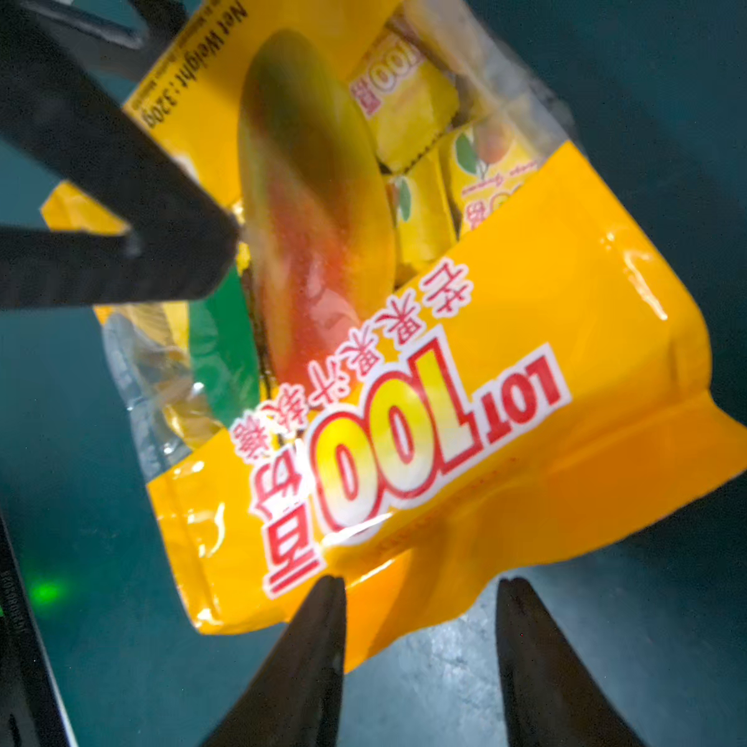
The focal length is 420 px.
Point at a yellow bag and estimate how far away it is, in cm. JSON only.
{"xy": [470, 421], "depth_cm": 8.8}
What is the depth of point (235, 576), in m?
0.105
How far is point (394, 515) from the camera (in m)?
0.092
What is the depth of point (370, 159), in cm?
10.2
